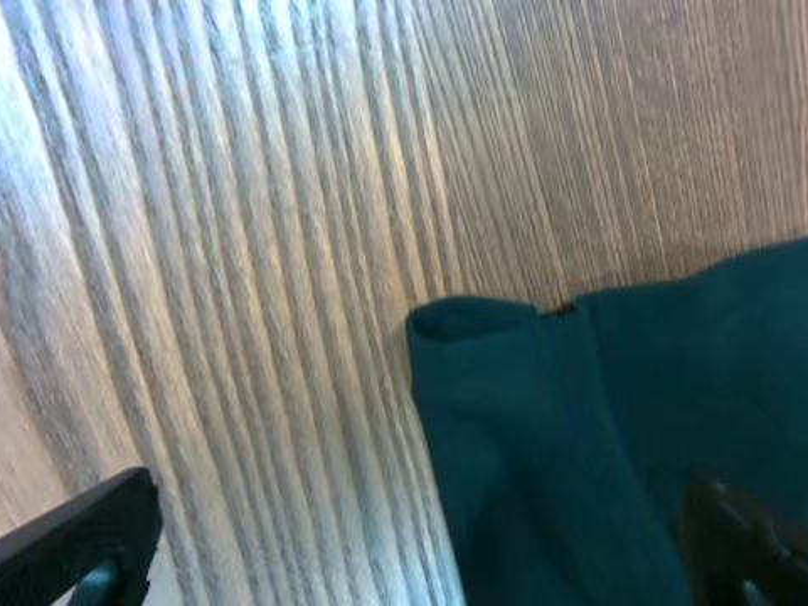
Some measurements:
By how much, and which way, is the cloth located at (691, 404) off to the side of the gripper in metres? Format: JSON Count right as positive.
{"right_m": 0.093}
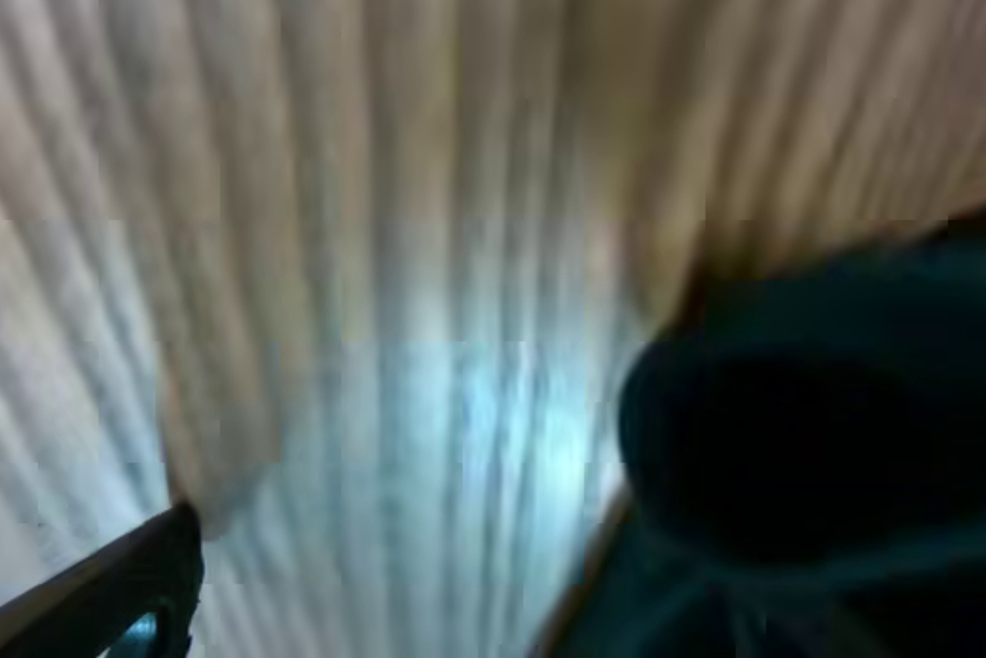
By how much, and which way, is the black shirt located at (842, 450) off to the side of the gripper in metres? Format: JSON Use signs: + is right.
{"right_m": 0.047}
